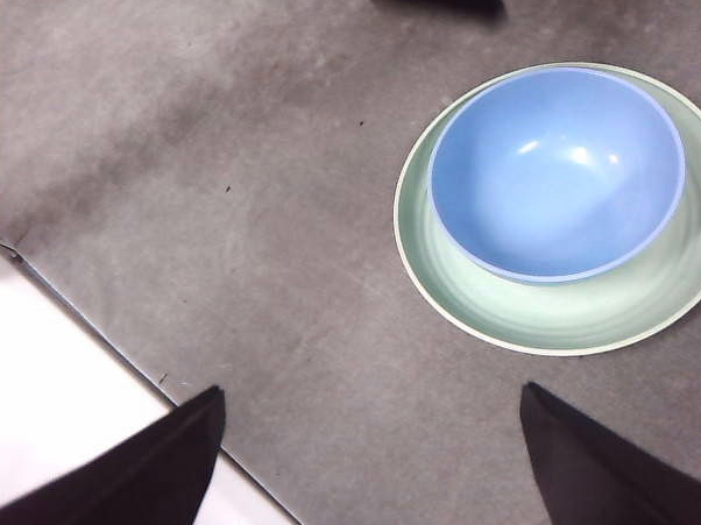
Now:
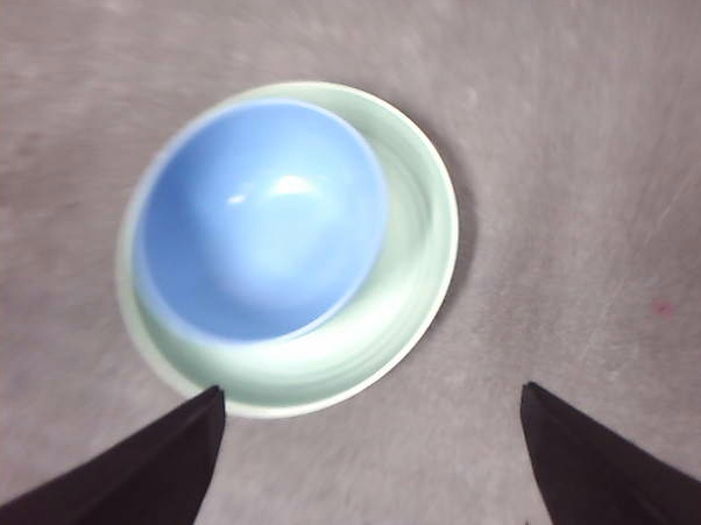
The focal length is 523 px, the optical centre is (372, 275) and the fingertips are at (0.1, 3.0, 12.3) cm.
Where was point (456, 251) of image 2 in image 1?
out of view
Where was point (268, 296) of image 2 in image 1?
[515, 244]
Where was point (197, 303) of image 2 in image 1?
[457, 225]
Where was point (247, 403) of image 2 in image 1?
[465, 323]
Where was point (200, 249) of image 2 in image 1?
[469, 184]
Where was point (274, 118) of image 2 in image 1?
[587, 88]
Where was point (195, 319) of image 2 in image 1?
[453, 232]
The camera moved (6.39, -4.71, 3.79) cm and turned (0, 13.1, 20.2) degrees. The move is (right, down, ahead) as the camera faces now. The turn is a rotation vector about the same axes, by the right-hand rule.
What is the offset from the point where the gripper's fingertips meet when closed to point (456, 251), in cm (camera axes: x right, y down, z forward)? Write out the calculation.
In image 1: out of view, so can't triangulate
Depth ≈ 30.9 cm
Right of the camera = (x − centre x) × depth ÷ focal length = (456 − 372) × 30.9 ÷ 523 = 5.0 cm
Down from the camera = (y − centre y) × depth ÷ focal length = (251 − 275) × 30.9 ÷ 523 = -1.4 cm
Offset = (right, down, depth) − fingertips = (5.0, -1.4, 30.9) − (0.1, 3.0, 12.3) = (4.9, -4.4, 18.6) cm
Would closing now pinch that exact spot? no
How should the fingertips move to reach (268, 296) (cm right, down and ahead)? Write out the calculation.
In image 1: (515, 244)
Lens distortion: small
With the camera's turn undone = (515, 244) rotated by (0, -13.1, -20.2) degrees = (376, 220)
Disparity in x = 376 − 268 = 108 px
Pixels from centre = 376 − 372 = 4 px
Depth = (focal length × move right − pixels from centre × move ahead) ÷ disparity = (523 × 6.39 − 4 × 3.79) ÷ 108 = (3341.97 − 15.16) ÷ 108 = 3326.81 ÷ 108 = 30.8 cm
Right of the camera = (x − centre x) × depth ÷ focal length = (268 − 372) × 30.8 ÷ 523 = -6.1 cm
Down from the camera = (y − centre y) × depth ÷ focal length = (296 − 275) × 30.8 ÷ 523 = 1.2 cm
Offset = (right, down, depth) − fingertips = (-6.1, 1.2, 30.8) − (0.1, 3.0, 12.3) = (-6.2, -1.8, 18.5) cm
Would closing now pinch that exact spot? no
